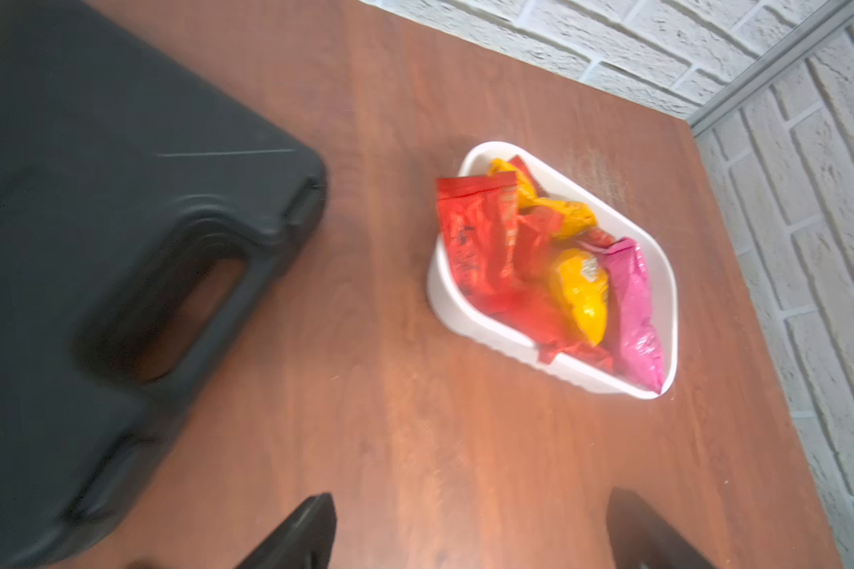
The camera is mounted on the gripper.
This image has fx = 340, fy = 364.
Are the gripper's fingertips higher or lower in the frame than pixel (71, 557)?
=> higher
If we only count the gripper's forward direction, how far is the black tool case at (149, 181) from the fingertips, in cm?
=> 12.5 centimetres
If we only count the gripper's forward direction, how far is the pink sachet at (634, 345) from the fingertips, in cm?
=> 16.4 centimetres
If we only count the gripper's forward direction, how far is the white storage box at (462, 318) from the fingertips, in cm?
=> 16.5 centimetres
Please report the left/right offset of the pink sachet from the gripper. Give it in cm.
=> right 12.6 centimetres
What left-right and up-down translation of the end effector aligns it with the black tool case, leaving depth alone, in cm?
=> left 17.0 centimetres, up 6.5 centimetres
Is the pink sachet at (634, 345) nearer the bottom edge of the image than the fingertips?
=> no
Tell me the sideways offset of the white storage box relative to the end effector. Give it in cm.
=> left 0.8 centimetres
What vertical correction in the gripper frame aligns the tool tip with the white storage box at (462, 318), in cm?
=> down 3.2 centimetres
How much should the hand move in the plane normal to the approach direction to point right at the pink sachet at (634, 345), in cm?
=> right 12.6 centimetres, down 5.4 centimetres
